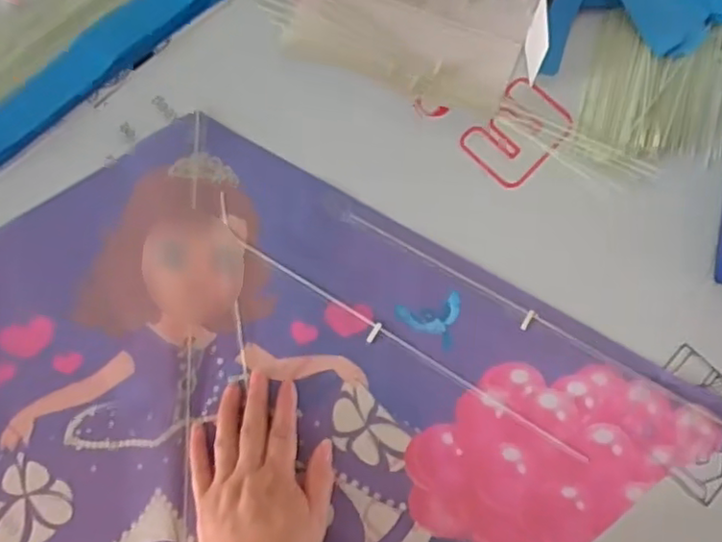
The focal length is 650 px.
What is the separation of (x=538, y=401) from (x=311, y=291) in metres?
0.21

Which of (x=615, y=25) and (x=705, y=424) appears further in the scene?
(x=615, y=25)

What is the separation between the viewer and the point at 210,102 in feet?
1.96

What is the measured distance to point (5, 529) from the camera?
1.618 ft

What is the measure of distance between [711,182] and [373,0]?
34.0 cm

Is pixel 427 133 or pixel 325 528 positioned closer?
pixel 325 528

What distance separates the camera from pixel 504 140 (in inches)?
22.71

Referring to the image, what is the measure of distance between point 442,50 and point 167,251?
29.9 centimetres

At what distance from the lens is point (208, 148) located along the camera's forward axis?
584 millimetres

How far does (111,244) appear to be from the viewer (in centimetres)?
55.6

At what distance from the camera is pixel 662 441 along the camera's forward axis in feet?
1.60

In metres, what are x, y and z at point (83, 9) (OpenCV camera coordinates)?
(-0.249, -0.233, 0.628)

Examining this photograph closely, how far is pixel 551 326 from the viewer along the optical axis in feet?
1.72

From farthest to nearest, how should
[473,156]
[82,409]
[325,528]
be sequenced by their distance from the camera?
1. [473,156]
2. [82,409]
3. [325,528]

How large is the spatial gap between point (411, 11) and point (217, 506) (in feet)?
1.50

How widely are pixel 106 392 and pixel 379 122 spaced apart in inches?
12.59

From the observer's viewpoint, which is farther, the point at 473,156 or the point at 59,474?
the point at 473,156

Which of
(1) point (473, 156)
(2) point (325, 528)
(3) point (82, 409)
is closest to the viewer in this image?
(2) point (325, 528)

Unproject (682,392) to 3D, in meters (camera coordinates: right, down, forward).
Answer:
(0.260, 0.099, 0.500)

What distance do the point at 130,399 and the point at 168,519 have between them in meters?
0.10

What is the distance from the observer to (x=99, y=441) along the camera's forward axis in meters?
0.51

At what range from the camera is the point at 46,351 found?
531 millimetres

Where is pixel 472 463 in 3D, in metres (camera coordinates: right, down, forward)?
(0.088, 0.151, 0.489)
